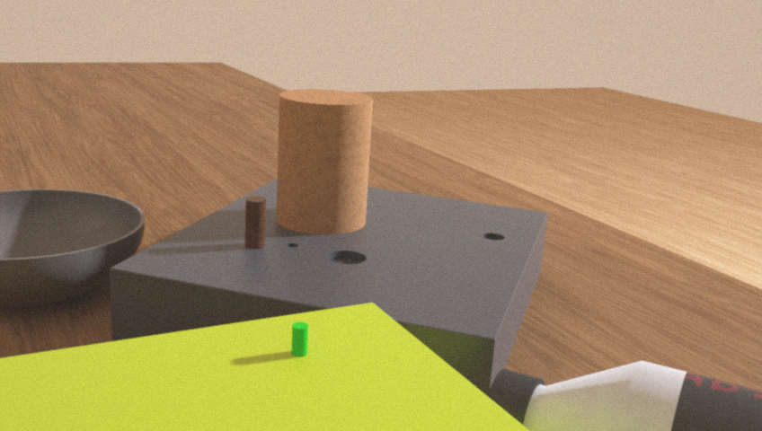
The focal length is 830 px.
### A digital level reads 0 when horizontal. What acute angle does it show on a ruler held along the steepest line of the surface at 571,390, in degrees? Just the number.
32

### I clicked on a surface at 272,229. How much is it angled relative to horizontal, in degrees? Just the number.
0

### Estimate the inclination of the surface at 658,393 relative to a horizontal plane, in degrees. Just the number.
18

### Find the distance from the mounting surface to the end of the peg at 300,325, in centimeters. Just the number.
1

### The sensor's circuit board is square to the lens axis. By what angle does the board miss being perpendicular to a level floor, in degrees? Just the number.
17

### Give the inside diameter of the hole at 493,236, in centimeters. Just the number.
1

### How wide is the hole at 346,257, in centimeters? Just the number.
2

